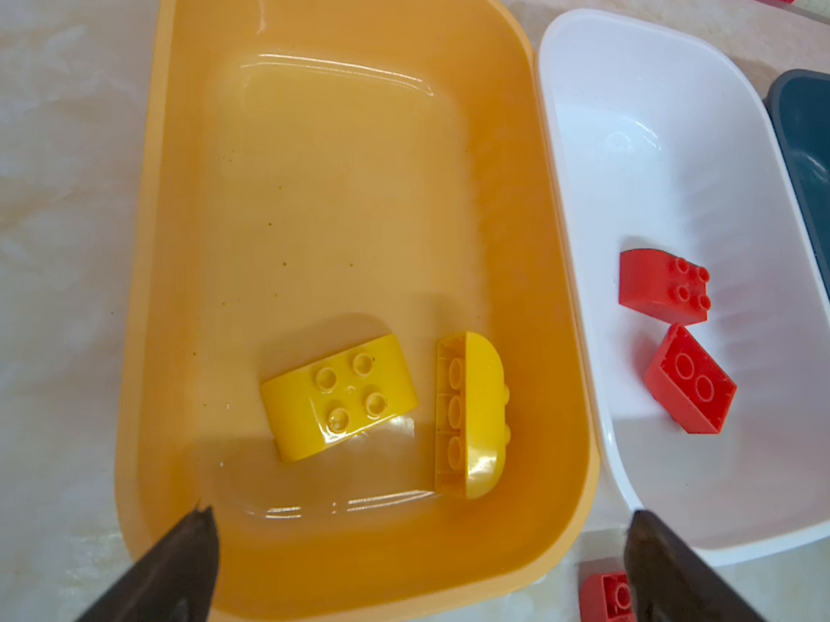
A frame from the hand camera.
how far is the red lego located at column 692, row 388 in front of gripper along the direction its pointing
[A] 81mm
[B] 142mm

[B]

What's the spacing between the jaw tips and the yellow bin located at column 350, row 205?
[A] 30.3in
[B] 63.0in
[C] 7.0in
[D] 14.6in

[C]

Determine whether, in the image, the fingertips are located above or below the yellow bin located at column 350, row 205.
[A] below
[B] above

[A]

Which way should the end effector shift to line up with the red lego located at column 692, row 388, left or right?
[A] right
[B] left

[A]

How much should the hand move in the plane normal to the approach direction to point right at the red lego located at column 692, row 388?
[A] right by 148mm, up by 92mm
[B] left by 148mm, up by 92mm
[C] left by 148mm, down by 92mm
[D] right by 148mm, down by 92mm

[D]

